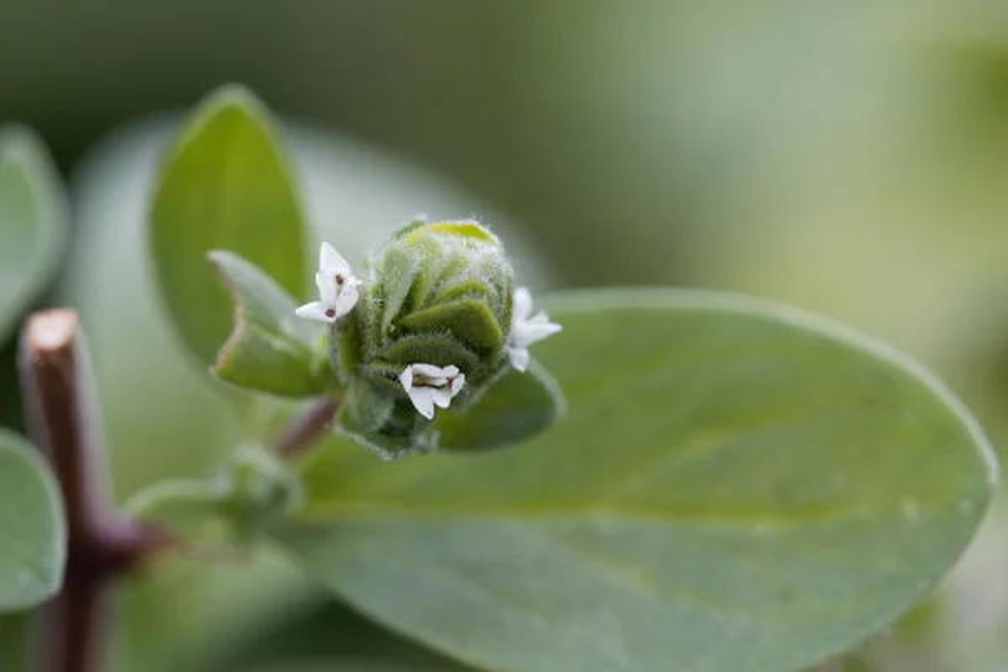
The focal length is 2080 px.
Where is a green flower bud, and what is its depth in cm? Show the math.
Position in the image: (422, 328)
Edges: (341, 429), (499, 241)
Span in the image = sqrt((499 - 341)**2 + (429 - 241)**2) = 246 px
Real span ~ 1.5 cm
Depth = focal length * real span / span in the image = 2080 * 1.5 / 246 = 12.7 cm
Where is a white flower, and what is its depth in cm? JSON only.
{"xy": [526, 330], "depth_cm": 13.3}
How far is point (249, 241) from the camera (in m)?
0.168
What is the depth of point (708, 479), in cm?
15.7
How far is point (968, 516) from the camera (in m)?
0.145
